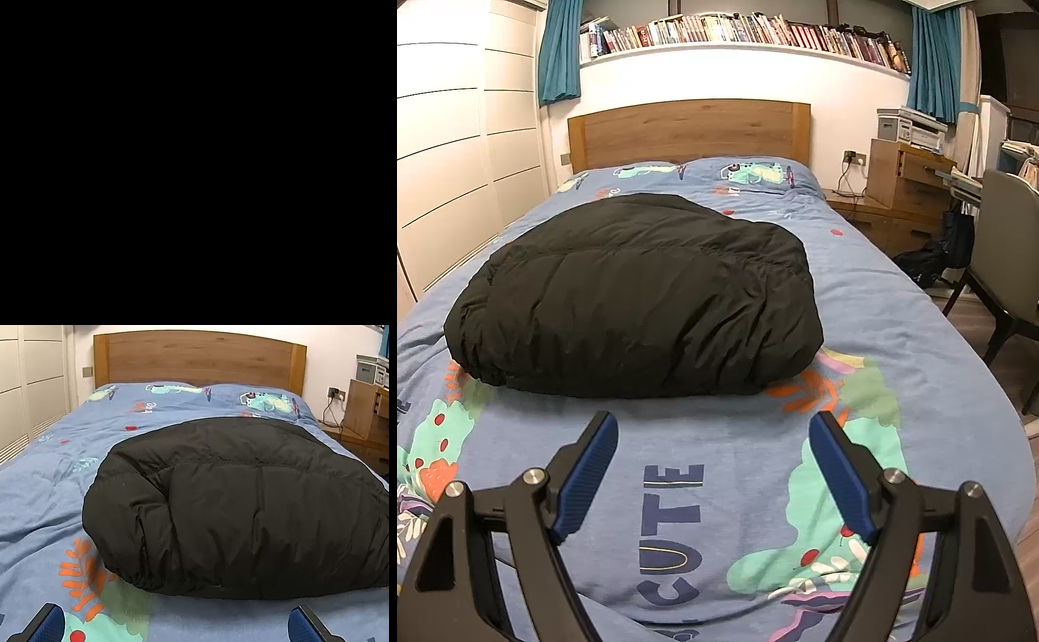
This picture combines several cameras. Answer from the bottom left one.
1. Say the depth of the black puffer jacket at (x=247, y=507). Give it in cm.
30.6
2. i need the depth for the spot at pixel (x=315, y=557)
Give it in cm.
29.3
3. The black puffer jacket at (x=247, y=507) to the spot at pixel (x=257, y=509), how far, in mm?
13
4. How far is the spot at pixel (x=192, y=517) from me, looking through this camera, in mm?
298
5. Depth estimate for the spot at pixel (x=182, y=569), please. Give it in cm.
28.4
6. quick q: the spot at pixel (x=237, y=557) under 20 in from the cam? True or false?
True.
